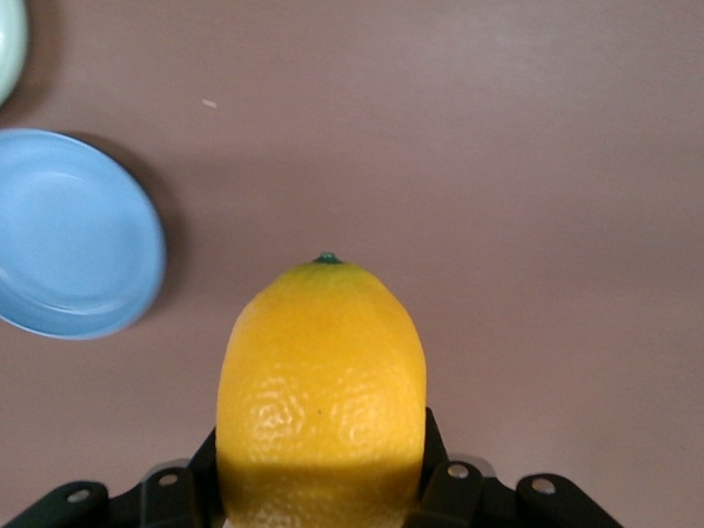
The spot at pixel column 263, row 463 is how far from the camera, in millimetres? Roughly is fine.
108
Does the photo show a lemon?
yep
